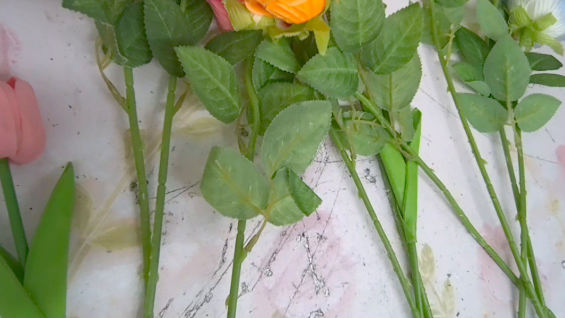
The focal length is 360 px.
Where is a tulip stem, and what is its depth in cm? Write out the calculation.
Pixel: (3, 162)
Edge pixels: (1, 159), (25, 264)
Size in pixels = √((25 − 1)² + (264 − 159)²) = 108 px
True size ≈ 5.0 cm
Distance from the camera = focal length × true size ÷ size in pixels = 360 × 5.0 ÷ 108 = 16.7 cm
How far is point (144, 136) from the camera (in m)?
0.227
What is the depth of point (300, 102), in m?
0.248
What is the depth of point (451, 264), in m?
0.306
